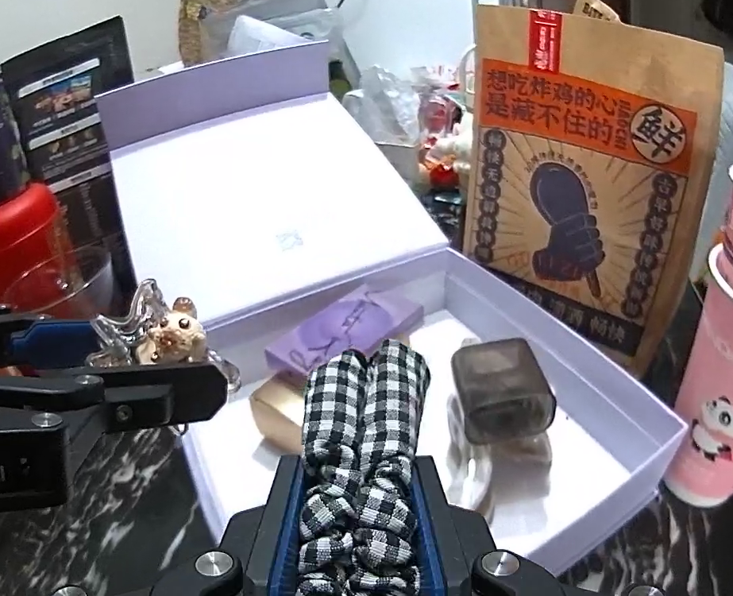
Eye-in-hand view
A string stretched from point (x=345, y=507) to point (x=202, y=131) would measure 15.5 in.
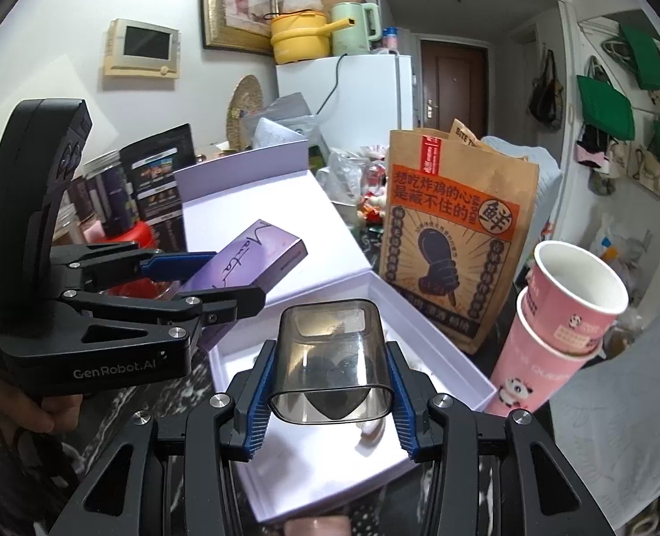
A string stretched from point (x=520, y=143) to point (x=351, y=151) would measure 87.4 in.
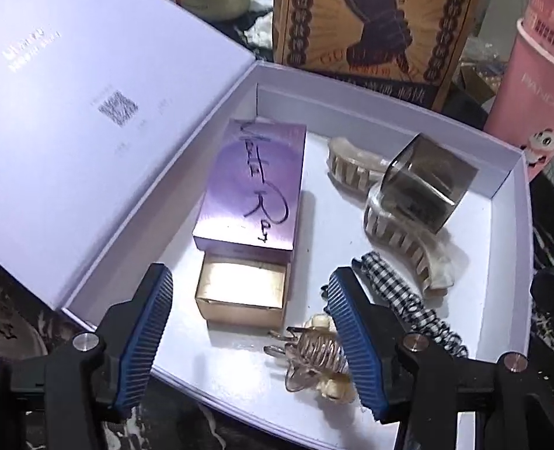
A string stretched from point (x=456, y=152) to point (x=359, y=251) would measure 4.2 in.
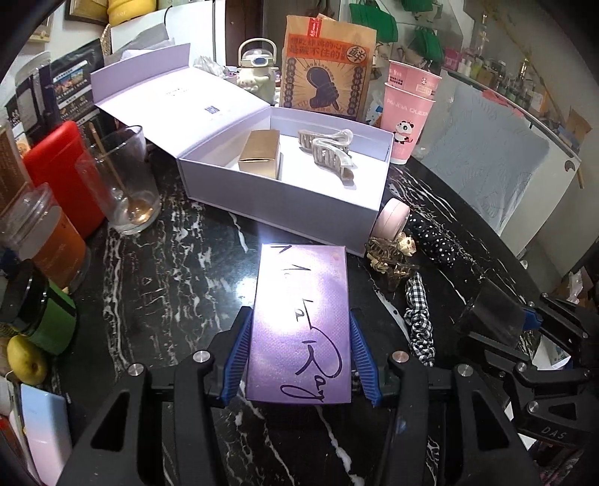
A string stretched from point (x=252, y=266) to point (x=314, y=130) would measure 10.8 in.
